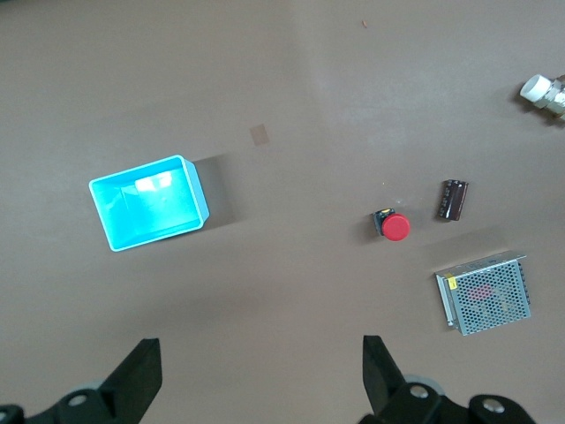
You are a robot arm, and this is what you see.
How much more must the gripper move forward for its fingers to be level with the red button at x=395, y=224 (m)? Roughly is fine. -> About 0.32 m, forward only.
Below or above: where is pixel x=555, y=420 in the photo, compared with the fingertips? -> In the photo, pixel x=555, y=420 is below the fingertips.
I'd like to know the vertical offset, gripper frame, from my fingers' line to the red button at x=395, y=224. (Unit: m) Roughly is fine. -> Approximately 0.02 m up.
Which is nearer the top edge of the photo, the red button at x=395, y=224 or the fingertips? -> The red button at x=395, y=224 is closer to the top edge than the fingertips.
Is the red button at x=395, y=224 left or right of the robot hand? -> From what I can see, right.
